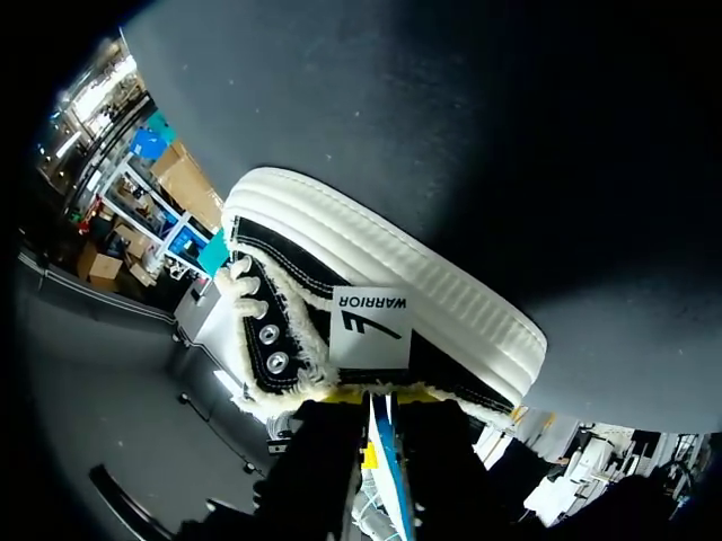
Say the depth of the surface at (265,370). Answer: 10.7 cm.
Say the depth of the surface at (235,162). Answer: 16.8 cm.
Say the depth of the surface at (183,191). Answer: 53.9 cm.
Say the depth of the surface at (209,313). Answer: 279.3 cm.
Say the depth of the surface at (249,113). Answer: 8.5 cm.
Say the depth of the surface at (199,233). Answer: 224.2 cm.
